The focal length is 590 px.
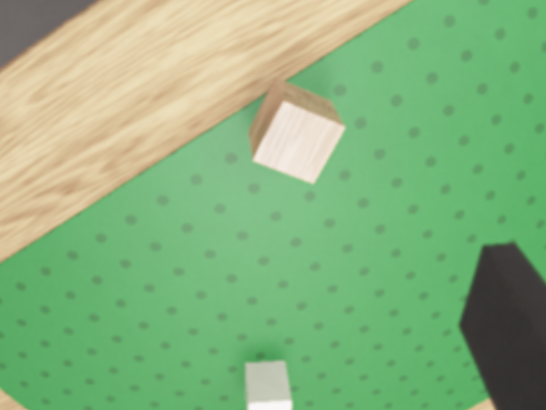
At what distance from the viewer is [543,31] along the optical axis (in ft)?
1.19

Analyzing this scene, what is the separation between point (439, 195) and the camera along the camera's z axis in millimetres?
420

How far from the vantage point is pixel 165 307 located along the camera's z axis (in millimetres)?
447

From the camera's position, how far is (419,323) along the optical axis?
0.49 m

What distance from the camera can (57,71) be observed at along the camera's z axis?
0.34 meters

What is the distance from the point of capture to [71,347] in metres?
0.46

